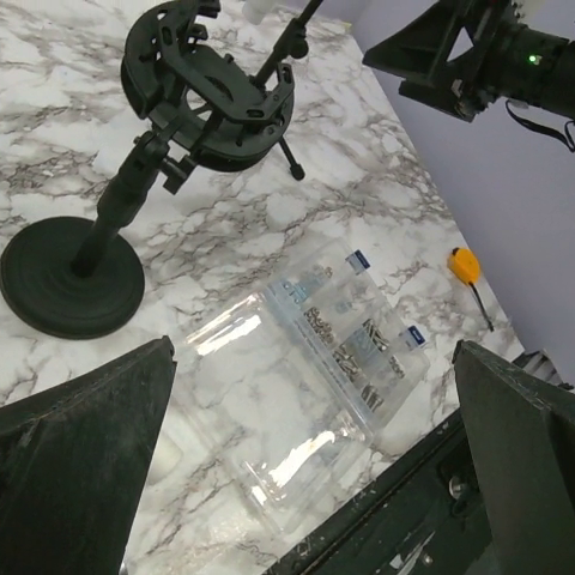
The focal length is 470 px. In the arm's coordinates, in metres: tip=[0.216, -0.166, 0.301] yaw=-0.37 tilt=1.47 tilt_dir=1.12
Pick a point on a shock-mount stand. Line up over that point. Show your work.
Shock-mount stand: at (72, 280)
Where the gripper would land: (89, 485)
Error right in the image ≈ -0.056 m
Error up in the image ≈ 0.148 m
Image right, in the arm's axes = (cos(yaw), sin(yaw)) = (cos(-0.37), sin(-0.37)) = (0.932, -0.362)
Image up, in the arm's axes = (-sin(yaw), cos(yaw)) = (0.362, 0.932)
Move = error right · image right + error up · image up = -0.056 · (0.932, -0.362) + 0.148 · (0.362, 0.932) = (0.001, 0.158) m
Goal = tip + move = (0.216, -0.166) + (0.001, 0.158) = (0.217, -0.008) m
Distance to move = √(0.001² + 0.158²) = 0.158 m
Already lined up (within 0.02 m)? 0.158 ≥ 0.02, so no
